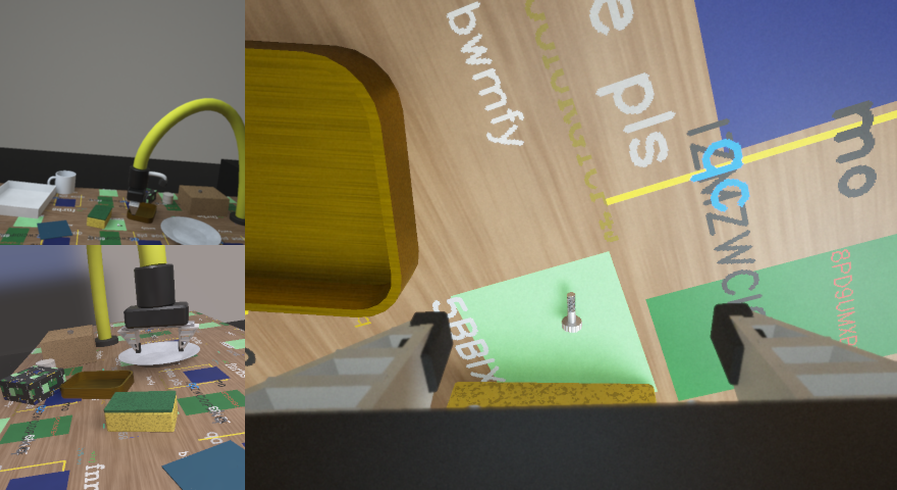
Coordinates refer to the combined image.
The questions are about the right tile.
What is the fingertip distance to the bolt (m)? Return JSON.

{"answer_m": 0.088}

